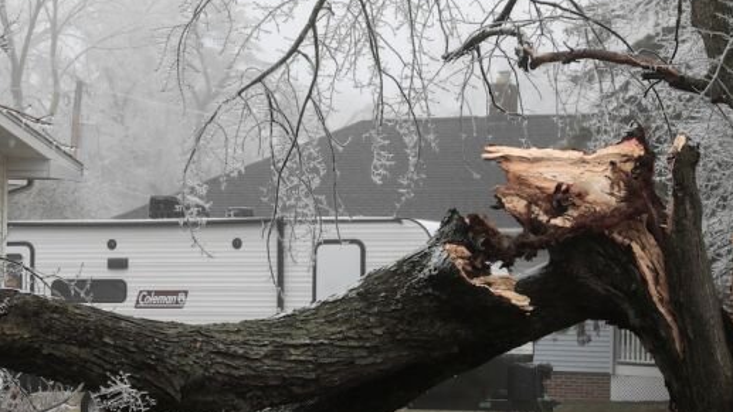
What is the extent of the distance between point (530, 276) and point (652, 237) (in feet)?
2.67

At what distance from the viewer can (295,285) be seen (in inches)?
1020

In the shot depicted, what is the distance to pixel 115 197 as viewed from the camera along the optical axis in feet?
203

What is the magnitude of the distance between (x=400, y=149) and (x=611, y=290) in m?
24.3

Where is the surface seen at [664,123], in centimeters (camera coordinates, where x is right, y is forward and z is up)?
(247, 1451, 69)

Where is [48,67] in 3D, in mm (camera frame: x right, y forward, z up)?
(-10056, 53341, 4411)

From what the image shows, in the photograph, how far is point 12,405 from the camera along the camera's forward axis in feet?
26.6

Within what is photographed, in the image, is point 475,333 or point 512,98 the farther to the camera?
point 512,98

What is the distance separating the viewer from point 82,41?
53.8 metres

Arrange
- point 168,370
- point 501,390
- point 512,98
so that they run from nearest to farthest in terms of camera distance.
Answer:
1. point 168,370
2. point 501,390
3. point 512,98

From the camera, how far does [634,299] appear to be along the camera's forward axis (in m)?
11.0

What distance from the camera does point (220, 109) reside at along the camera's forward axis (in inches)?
500

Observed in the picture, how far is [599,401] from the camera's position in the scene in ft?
100

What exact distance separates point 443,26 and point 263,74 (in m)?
1.38

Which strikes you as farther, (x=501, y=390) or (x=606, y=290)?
(x=501, y=390)

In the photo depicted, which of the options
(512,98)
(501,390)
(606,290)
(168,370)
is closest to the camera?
(168,370)

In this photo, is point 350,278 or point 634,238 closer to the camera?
point 634,238

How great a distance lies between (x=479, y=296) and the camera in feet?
33.7

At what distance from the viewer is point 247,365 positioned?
31.9 feet

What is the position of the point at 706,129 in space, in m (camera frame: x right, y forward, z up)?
(2.85, 14.71, 0.65)

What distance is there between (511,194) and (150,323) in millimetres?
2490

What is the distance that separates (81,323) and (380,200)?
25.5 m

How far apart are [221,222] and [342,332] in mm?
15576
